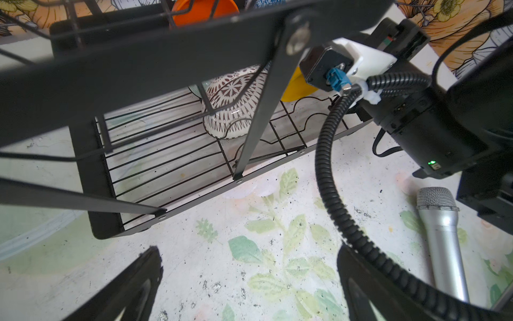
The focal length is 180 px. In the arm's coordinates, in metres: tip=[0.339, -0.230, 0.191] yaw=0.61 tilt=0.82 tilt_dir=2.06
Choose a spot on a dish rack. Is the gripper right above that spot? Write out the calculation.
Dish rack: pixel (154, 165)
Where the gripper would land: (232, 237)
Error right in the picture ≈ -0.119 m
Error up in the picture ≈ 0.095 m
Picture right, in the arm's axes = (cos(yaw), sin(yaw)) = (cos(0.61), sin(0.61)) = (0.820, 0.573)
Picture up, in the arm's axes = (-sin(yaw), cos(yaw)) = (-0.573, 0.820)
Move = error right * picture right + error up * picture up = -0.119 * (0.820, 0.573) + 0.095 * (-0.573, 0.820) = (-0.152, 0.010) m
New position = tip + move = (0.339, -0.230) + (-0.152, 0.010) = (0.187, -0.220) m
Length of the move = sqrt((-0.152)^2 + 0.010^2) = 0.152 m
Lined up (within 0.02 m)? 0.152 >= 0.02, so no
